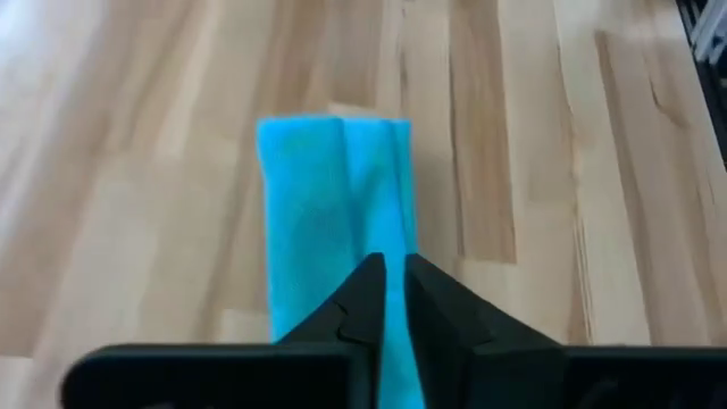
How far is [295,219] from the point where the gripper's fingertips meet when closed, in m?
0.090

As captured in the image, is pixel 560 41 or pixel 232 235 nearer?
pixel 232 235

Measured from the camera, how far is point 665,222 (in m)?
0.256

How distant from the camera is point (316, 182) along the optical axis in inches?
7.57

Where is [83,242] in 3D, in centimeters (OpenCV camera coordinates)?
(-15.7, 1.9, 20.1)

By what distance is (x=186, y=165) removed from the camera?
22.4 cm

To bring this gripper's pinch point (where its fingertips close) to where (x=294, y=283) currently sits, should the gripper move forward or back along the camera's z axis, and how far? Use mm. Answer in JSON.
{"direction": "forward", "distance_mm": 68}

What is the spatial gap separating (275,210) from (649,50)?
13.39 inches

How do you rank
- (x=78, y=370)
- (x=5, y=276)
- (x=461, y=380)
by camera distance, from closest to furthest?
1. (x=78, y=370)
2. (x=461, y=380)
3. (x=5, y=276)

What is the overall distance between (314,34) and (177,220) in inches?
6.43

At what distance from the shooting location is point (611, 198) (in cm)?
25.6

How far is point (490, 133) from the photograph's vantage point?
261mm

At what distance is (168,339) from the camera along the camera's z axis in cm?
19.2

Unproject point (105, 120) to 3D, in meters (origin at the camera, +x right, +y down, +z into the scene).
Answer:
(-0.163, -0.054, 0.226)

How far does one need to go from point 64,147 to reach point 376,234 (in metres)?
0.195

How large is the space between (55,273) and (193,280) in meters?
0.071

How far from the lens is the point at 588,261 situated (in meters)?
0.238

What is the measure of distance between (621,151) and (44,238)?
0.377 m

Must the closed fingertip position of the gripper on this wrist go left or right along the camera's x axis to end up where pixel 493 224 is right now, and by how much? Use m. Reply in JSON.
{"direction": "right", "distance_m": 0.072}

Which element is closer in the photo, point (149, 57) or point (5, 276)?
point (5, 276)

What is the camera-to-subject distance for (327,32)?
0.273 meters

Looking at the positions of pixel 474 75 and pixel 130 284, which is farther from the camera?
pixel 474 75

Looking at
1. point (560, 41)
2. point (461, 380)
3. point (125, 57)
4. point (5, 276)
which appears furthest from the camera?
point (560, 41)

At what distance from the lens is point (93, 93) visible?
0.759 feet

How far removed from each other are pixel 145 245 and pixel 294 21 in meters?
0.188

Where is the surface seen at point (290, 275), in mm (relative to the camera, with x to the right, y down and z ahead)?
(-37, 33, 178)

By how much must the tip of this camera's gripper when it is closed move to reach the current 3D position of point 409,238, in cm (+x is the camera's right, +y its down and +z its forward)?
(1.3, -0.3, 8.9)
